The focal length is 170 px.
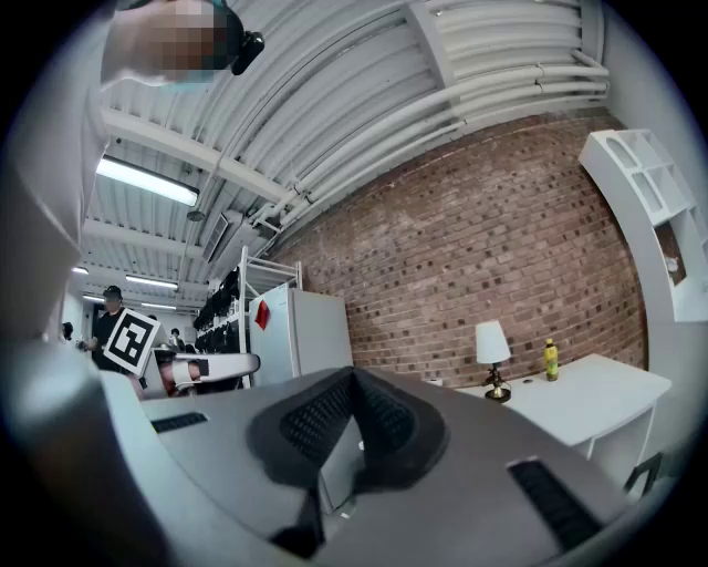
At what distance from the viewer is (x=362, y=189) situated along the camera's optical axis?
4.973ft

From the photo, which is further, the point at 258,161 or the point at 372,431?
the point at 258,161

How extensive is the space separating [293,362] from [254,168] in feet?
6.379

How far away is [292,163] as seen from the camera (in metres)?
1.482

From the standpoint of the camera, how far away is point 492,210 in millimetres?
872

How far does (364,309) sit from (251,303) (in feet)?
2.798

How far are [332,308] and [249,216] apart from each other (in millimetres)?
1768

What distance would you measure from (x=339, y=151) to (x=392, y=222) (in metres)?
0.732

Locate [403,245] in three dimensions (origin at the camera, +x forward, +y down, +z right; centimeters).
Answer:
(119.9, -29.8, 35.2)

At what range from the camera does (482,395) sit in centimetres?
64.7

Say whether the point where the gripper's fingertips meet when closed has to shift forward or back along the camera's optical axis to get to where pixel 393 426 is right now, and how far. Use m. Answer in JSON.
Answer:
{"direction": "back", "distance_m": 0.040}

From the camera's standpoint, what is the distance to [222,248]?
2.125 meters

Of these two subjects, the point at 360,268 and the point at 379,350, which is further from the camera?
the point at 360,268

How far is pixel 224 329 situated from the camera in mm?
1191

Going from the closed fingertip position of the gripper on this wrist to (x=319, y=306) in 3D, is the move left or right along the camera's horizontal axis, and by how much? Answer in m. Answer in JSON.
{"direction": "left", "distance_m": 0.235}

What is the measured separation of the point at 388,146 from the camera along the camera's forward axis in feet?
3.619

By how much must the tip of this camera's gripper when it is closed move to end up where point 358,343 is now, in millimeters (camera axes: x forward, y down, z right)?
(1165, 407, 31)

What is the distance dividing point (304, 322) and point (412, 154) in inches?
64.64

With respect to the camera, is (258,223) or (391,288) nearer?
(391,288)

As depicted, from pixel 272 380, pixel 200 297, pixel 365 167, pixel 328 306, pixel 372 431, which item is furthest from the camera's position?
pixel 200 297

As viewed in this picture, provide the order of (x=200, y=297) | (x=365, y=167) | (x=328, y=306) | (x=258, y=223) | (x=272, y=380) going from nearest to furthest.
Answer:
(x=272, y=380) → (x=328, y=306) → (x=365, y=167) → (x=258, y=223) → (x=200, y=297)

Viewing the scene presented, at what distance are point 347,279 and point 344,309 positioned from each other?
0.891 feet

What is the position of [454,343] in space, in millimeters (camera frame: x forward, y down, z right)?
(909, 359, 602)

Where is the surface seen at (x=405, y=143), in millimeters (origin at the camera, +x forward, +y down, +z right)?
(1137, -1205, 420)

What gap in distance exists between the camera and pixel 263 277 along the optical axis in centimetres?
154.5

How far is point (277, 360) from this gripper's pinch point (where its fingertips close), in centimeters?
94.1

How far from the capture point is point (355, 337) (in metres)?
1.299
